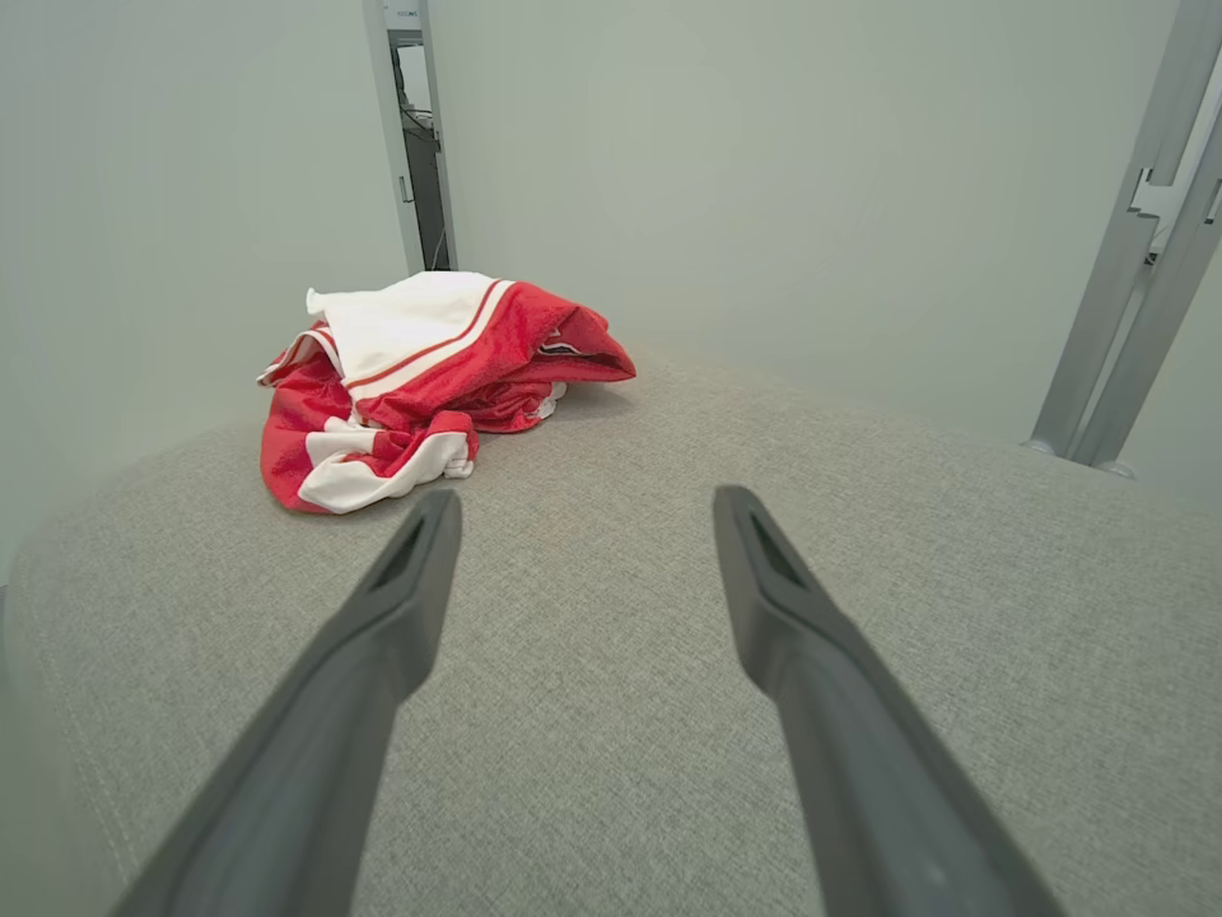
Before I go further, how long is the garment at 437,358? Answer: 22.7 cm
